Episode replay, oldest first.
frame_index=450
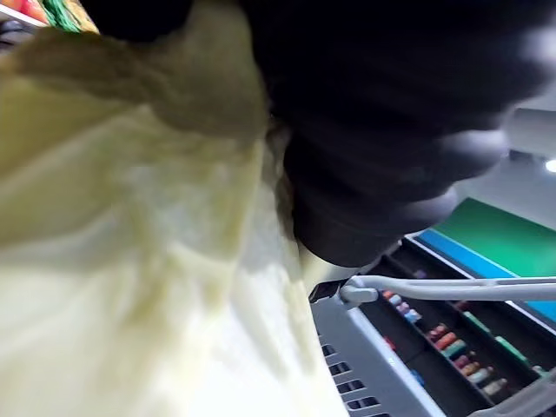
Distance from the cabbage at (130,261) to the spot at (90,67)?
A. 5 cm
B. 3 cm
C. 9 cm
A.

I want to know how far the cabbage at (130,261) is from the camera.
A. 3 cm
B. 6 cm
B.

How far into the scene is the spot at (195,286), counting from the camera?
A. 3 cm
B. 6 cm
B.

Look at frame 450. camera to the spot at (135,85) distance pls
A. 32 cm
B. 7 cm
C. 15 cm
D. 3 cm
B.

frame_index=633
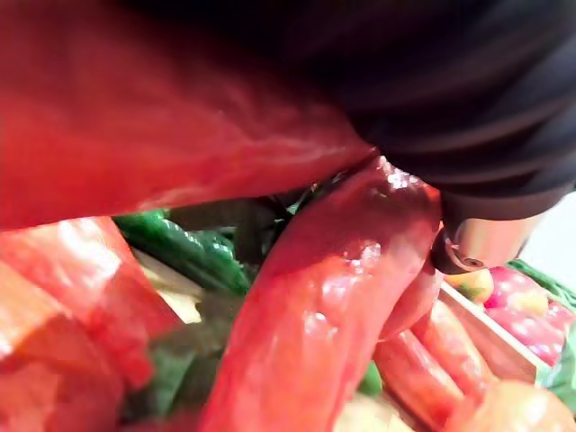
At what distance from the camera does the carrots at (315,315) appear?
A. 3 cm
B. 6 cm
B.

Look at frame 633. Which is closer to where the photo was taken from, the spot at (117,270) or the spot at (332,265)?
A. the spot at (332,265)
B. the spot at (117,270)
A.

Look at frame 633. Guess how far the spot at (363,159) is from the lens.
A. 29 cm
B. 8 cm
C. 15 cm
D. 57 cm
B.

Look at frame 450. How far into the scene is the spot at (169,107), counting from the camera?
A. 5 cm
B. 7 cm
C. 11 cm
B.

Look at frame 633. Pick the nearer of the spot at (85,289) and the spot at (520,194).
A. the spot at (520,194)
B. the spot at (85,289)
A.

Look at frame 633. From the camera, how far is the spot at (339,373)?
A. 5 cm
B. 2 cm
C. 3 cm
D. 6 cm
D.

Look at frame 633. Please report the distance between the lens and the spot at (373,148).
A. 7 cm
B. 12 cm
A.

